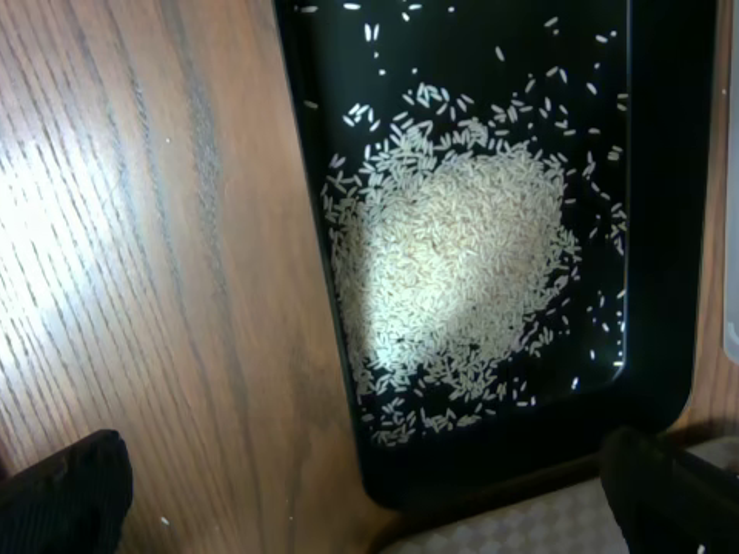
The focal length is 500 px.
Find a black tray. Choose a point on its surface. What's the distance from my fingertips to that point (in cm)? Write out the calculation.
Where the fingertips would meet: pixel (357, 455), depth: about 9.5 cm
Black tray: pixel (422, 471), depth: about 28.1 cm
Ahead = object depth - fingertip depth = 28.1 - 9.5 = 18.6 cm
Right of the fingertips: about 3.5 cm
Down from the fingertips: about 7.5 cm
Total distance = sqrt(ahead^2 + right^2 + down^2) = sqrt(18.6^2 + 3.5^2 + 7.5^2) = 20.4 cm
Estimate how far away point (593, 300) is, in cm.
28.7
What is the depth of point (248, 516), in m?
0.280
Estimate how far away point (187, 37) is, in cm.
20.7
